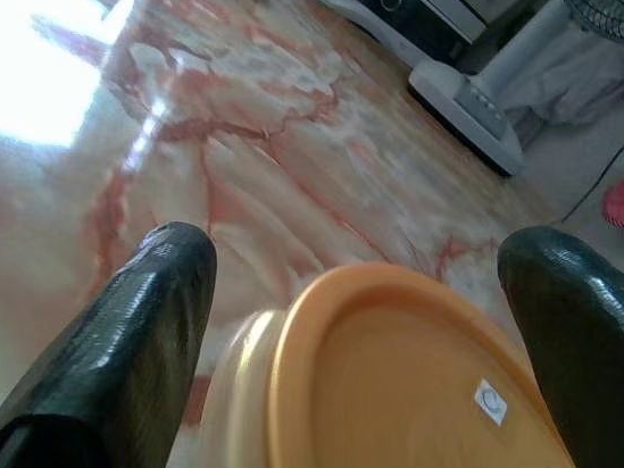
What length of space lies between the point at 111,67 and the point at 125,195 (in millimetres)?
95

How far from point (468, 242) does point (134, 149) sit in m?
0.293

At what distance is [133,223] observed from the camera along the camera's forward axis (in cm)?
18.4

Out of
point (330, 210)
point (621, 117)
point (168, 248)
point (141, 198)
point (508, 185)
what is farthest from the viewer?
point (621, 117)

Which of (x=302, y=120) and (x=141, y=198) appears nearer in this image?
(x=141, y=198)

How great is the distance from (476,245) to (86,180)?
330mm

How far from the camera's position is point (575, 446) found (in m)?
0.076

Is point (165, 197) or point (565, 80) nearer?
point (165, 197)

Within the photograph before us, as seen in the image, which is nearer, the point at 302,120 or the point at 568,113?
the point at 302,120

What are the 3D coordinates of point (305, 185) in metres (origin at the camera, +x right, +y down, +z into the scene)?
(-0.004, -0.030, 0.291)

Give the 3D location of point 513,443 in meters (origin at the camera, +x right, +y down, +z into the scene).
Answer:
(0.066, 0.069, 0.150)

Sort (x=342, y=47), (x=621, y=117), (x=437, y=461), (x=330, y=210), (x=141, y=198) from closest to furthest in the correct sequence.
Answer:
(x=437, y=461), (x=141, y=198), (x=330, y=210), (x=342, y=47), (x=621, y=117)

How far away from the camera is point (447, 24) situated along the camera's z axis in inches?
39.54

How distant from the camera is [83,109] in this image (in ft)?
0.685

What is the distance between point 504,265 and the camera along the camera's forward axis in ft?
0.325

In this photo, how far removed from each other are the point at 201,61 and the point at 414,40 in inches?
31.99

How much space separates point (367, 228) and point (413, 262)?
39 mm

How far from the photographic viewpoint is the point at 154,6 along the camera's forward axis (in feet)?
1.075

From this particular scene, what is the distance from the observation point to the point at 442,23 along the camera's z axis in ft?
3.288

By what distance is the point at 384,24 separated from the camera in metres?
0.954

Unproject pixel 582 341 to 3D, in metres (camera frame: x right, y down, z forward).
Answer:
(0.044, 0.017, 0.073)

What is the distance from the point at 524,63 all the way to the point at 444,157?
0.333m

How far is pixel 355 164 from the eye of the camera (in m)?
0.365
